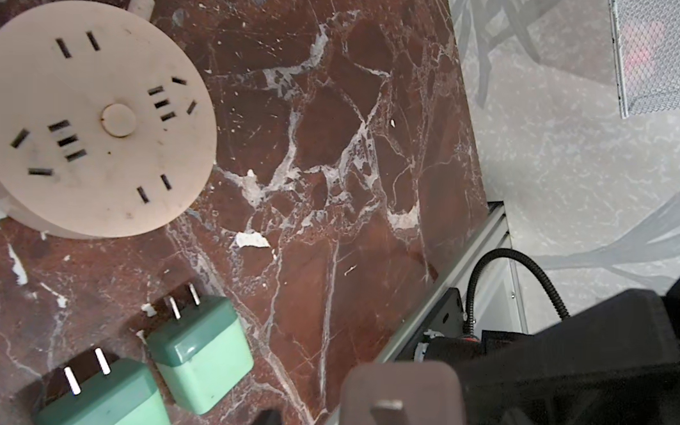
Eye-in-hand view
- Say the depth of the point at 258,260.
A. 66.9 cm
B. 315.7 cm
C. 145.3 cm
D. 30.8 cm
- D
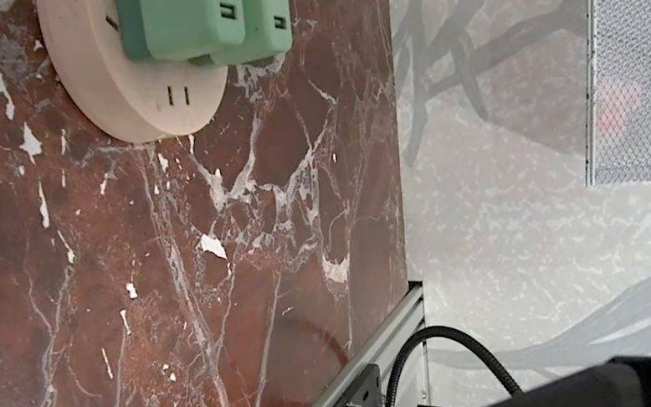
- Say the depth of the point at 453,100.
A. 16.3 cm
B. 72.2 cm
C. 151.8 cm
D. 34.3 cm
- B
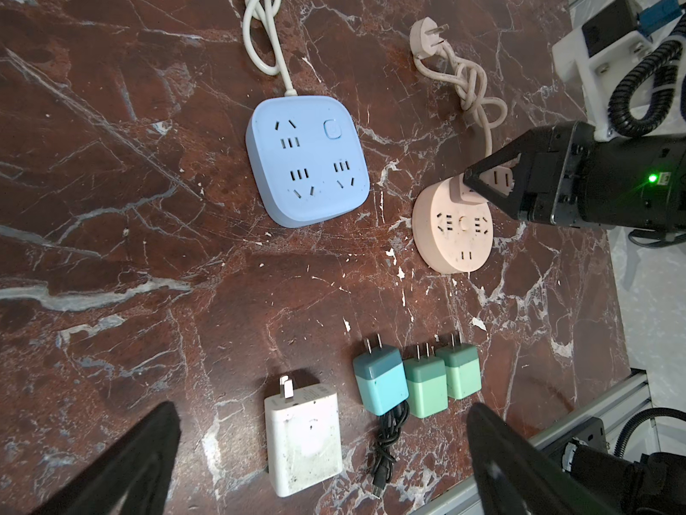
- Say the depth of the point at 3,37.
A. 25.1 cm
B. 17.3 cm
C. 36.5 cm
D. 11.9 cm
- B
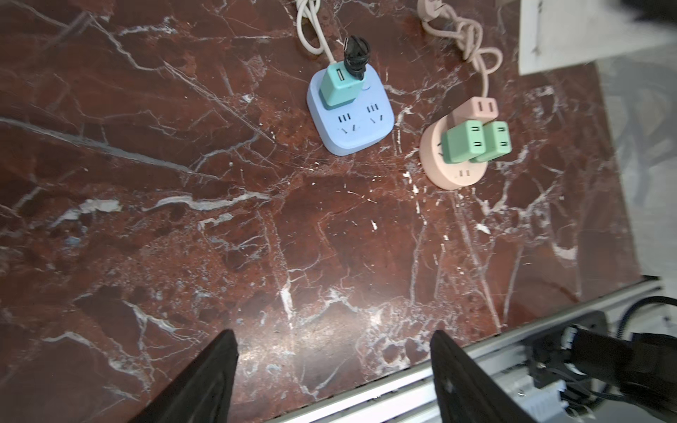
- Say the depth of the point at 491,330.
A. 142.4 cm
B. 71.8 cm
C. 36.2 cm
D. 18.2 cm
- C
